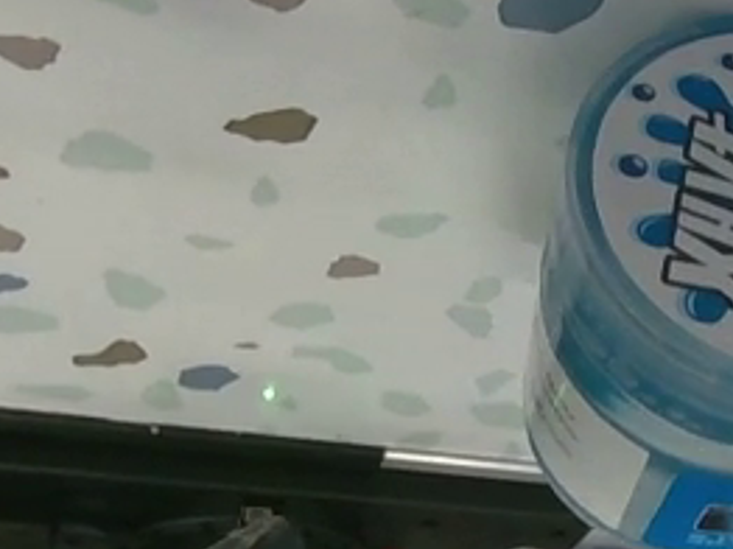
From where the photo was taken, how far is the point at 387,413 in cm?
28.9

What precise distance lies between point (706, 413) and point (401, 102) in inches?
2.98

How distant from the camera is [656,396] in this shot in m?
0.14

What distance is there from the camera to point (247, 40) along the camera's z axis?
0.583 ft

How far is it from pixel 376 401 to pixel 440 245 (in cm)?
7.5

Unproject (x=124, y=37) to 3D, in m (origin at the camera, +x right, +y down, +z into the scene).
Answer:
(-0.035, -0.035, 0.180)

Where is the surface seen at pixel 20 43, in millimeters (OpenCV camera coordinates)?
(-50, -34, 183)

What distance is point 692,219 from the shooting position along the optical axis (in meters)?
0.14

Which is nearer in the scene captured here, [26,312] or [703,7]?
[703,7]

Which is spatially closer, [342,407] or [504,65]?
[504,65]

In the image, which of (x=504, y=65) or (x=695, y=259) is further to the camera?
(x=504, y=65)

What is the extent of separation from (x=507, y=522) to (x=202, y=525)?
0.09 meters

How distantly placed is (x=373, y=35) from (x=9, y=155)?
71mm

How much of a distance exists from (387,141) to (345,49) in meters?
0.02

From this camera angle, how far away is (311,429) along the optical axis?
30.2 centimetres

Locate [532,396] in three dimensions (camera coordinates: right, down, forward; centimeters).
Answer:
(2.8, 2.1, 18.6)

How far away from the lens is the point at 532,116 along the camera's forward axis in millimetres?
186

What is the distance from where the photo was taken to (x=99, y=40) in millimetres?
180

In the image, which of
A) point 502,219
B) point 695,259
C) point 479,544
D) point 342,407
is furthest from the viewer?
point 479,544

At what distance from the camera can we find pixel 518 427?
295 mm

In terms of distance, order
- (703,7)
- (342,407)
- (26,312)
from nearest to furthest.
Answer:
(703,7), (26,312), (342,407)

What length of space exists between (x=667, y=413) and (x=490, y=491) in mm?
188

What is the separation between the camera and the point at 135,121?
19.6 centimetres
